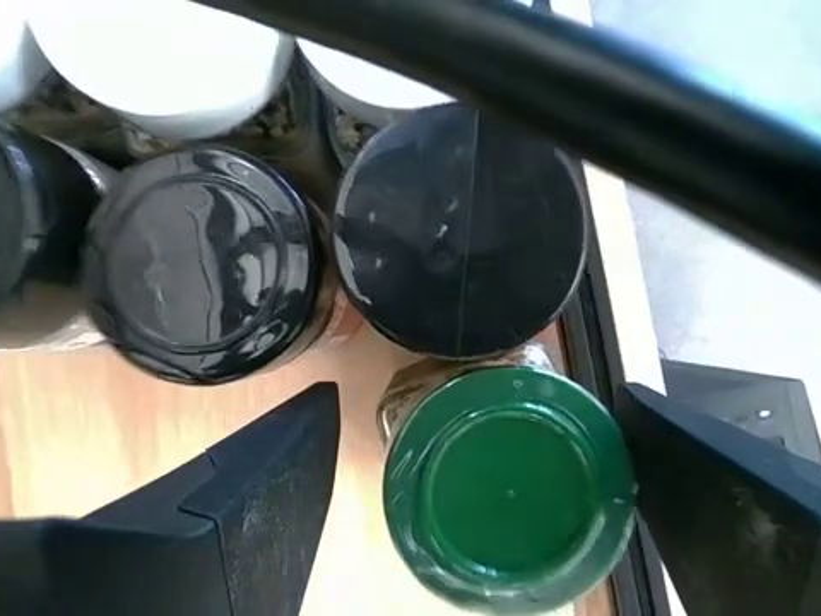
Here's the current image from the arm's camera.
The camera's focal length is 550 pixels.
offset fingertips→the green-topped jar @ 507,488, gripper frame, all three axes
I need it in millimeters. Move 3 mm right, 4 mm down and 21 mm back.
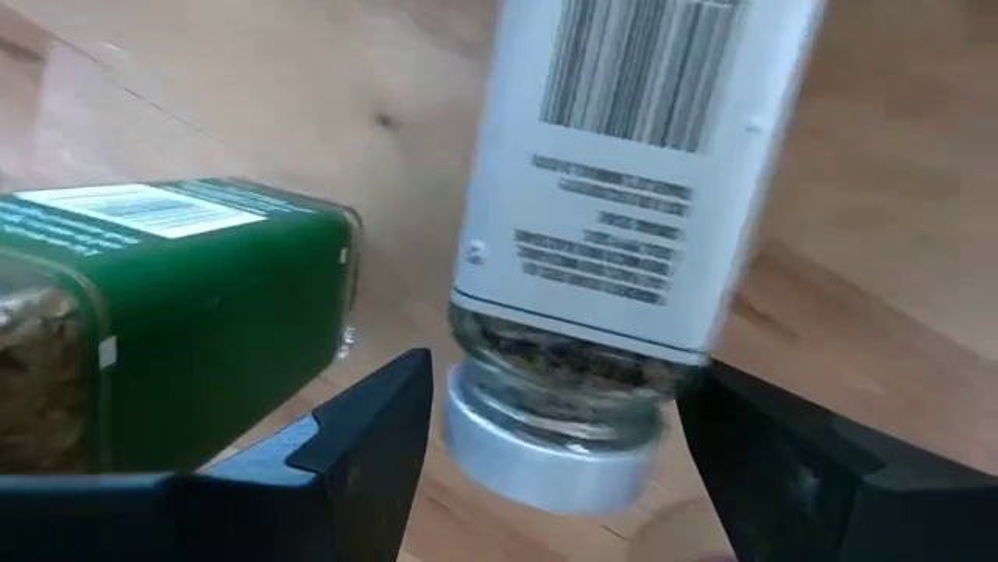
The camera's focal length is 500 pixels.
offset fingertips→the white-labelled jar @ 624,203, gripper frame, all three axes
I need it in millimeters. Move 7 mm right, 40 mm up and 23 mm back.
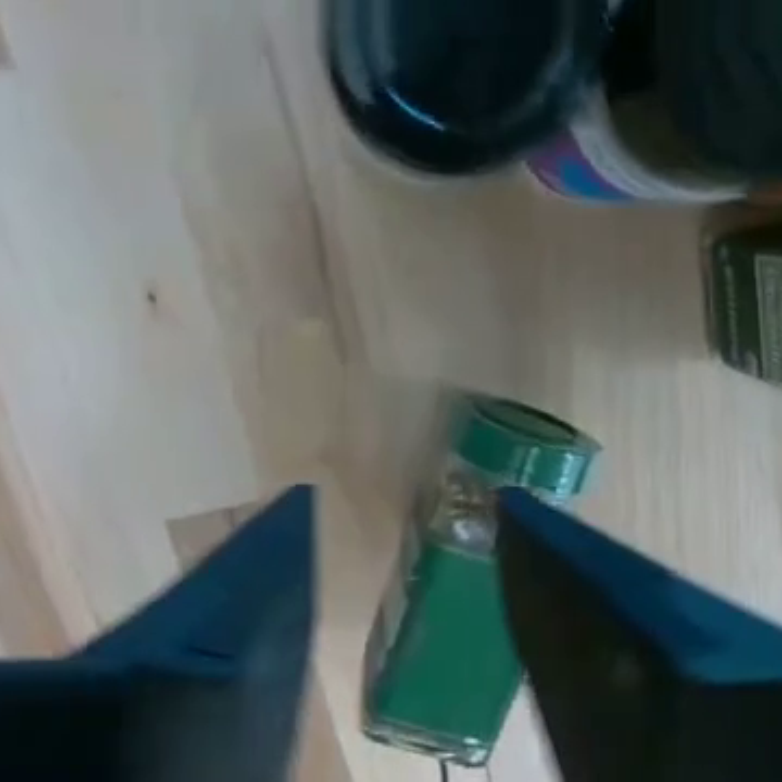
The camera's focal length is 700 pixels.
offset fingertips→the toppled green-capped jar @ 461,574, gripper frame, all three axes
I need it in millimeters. Move 24 mm right, 63 mm down and 72 mm forward.
